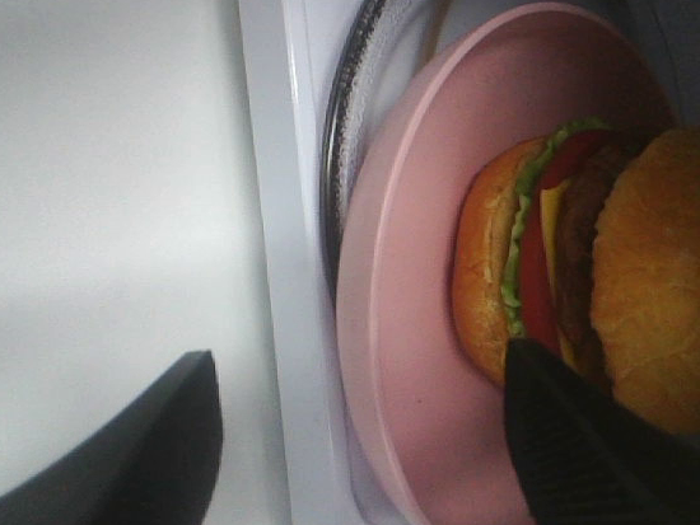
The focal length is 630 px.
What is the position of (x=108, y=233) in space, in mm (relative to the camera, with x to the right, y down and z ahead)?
(-80, -10, 213)

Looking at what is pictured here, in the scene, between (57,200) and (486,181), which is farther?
(486,181)

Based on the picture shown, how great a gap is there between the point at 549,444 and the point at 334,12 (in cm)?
15.6

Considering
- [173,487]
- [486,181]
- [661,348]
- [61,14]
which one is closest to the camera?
[173,487]

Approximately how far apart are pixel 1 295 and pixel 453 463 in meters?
0.160

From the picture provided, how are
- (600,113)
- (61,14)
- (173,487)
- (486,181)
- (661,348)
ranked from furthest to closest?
1. (600,113)
2. (486,181)
3. (61,14)
4. (661,348)
5. (173,487)

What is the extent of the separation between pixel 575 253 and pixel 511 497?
0.312 ft

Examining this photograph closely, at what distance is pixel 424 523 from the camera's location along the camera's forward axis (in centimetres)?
19.1

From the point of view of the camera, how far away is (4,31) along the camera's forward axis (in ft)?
0.627

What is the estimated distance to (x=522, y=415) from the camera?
11.1 centimetres

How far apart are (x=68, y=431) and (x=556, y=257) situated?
0.167 meters

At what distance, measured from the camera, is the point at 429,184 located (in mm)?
227

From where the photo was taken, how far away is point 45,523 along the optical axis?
69 mm

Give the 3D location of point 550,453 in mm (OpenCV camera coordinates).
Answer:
(31, 29, 100)

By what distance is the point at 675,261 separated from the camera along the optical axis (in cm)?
17.5

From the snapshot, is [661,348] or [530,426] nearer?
[530,426]

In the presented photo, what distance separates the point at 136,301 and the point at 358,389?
85mm

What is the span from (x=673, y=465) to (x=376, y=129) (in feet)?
0.522

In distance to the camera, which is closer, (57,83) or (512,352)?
(512,352)

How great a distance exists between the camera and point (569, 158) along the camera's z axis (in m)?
0.216

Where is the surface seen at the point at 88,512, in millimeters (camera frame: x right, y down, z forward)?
(-28, 27, 71)

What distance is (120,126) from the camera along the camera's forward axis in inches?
8.40

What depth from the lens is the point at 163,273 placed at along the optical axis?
0.225 m
